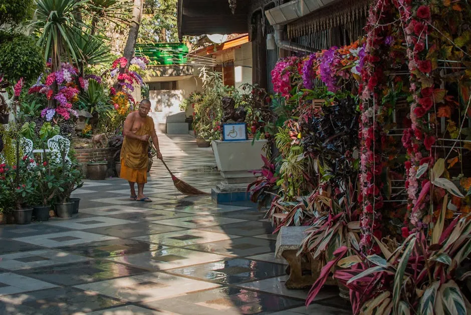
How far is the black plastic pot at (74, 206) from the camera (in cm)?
1010.9
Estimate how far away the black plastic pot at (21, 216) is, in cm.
918.0
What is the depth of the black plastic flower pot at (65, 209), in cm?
972.7
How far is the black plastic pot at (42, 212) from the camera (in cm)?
945.3
